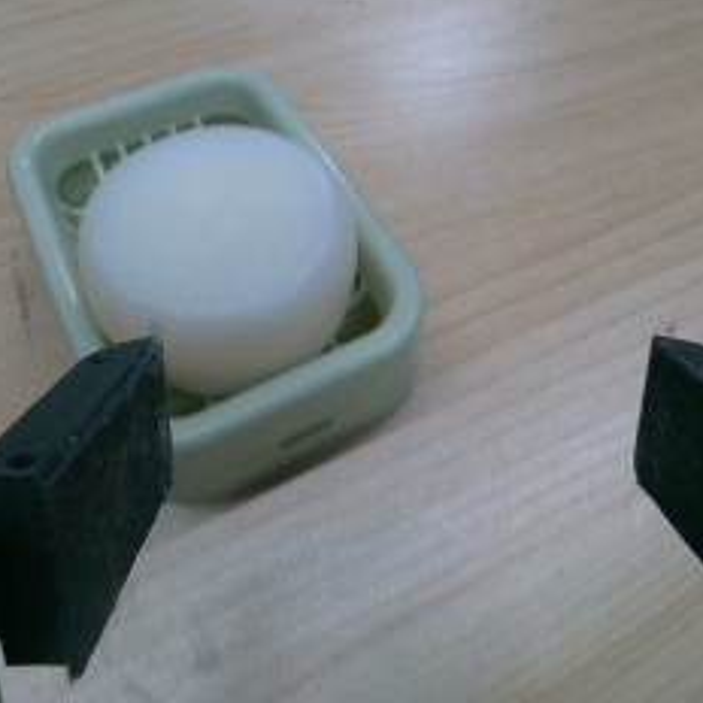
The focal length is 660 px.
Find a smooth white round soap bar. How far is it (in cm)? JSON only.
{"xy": [219, 222], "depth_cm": 15.0}
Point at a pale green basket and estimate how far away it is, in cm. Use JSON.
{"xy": [246, 434], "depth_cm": 15.1}
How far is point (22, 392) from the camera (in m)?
0.186
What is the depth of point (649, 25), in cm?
27.8
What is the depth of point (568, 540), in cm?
16.4
